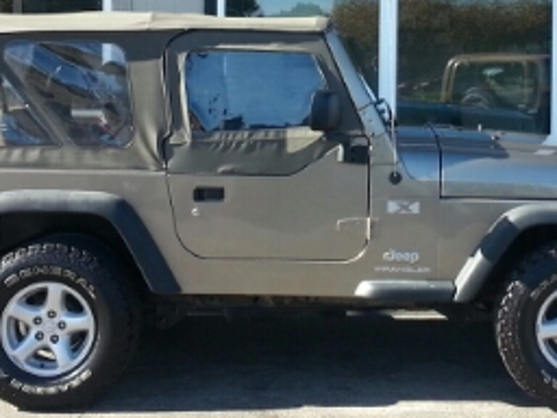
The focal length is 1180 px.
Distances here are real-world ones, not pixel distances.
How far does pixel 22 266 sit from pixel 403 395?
2.11 m

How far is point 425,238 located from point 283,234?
720mm

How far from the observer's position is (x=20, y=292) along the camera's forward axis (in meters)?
6.13

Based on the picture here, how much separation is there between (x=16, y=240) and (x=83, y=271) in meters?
0.49

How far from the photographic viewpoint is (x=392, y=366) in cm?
700

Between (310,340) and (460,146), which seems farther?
(310,340)

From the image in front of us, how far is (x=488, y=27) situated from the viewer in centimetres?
955

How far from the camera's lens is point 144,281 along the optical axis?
624 cm

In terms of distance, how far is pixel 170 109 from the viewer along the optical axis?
6.13 meters

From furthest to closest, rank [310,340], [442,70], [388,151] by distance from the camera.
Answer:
[442,70], [310,340], [388,151]

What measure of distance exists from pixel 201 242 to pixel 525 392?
186 cm

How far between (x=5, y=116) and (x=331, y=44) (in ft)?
5.63

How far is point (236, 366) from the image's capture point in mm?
7038

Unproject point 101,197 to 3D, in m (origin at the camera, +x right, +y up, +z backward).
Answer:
(-0.89, 0.07, -6.08)

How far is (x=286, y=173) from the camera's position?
603 centimetres

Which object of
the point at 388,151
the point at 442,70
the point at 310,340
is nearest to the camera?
the point at 388,151

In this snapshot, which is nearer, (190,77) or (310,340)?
(190,77)

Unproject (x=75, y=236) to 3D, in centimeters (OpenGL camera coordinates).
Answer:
(-105, -13, -627)

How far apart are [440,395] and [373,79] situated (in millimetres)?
3528

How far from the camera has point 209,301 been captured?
20.5 feet

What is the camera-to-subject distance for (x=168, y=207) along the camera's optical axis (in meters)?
6.10

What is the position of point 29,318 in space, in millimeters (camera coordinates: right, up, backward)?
(-1249, -546, -6169)

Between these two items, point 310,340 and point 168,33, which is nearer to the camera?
point 168,33
